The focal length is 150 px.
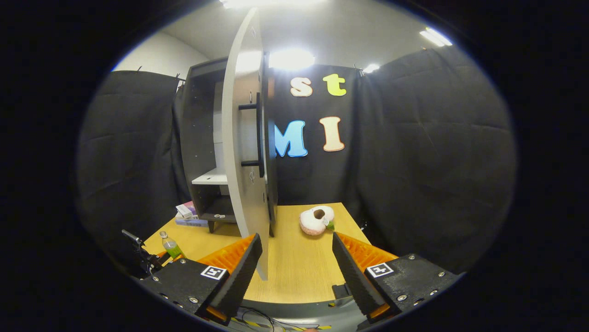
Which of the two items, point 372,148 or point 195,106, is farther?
point 372,148

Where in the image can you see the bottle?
[171, 246]

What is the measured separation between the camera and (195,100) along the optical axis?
47.9 centimetres

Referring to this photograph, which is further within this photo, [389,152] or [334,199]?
[334,199]

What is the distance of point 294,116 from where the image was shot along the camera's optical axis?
3.465 feet

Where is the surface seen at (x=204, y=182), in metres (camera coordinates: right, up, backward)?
(-0.378, -0.060, -0.533)

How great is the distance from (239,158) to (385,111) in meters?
1.00

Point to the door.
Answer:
[241, 152]

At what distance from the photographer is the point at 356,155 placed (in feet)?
3.53

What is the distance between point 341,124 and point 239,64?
3.383ft

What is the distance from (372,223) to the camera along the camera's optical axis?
91.0cm

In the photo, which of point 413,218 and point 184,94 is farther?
point 413,218

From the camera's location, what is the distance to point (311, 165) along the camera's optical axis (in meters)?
1.09

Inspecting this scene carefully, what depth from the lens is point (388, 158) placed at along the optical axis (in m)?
0.80

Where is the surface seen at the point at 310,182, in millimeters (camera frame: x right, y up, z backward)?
(116, -109, -1101)

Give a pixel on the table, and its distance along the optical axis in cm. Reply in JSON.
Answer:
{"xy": [299, 272], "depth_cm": 42.5}

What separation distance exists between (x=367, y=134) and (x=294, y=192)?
738 mm

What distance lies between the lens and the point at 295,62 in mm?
1026

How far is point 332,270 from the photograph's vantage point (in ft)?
1.36

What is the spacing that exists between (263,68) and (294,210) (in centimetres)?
85.5

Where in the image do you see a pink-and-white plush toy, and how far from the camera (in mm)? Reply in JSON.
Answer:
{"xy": [315, 220], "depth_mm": 653}
